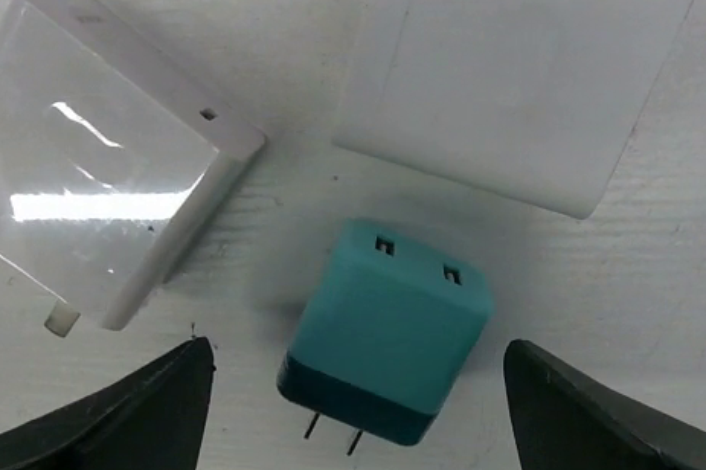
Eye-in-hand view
Split the photo with one vertical cut so the white adapter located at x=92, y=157 and the blue cube socket land in different parts: is the white adapter in the left or right part? Left
If the photo were flipped horizontally, which side would the white adapter be on, right or left? Right
Sliding a ruler held flat across the picture from its bottom edge upward, which of the white adapter or the blue cube socket does the ruler reach first? The blue cube socket
Suppose the image is mirrored top-to-bottom; is the blue cube socket then positioned lower in it than the white adapter? No
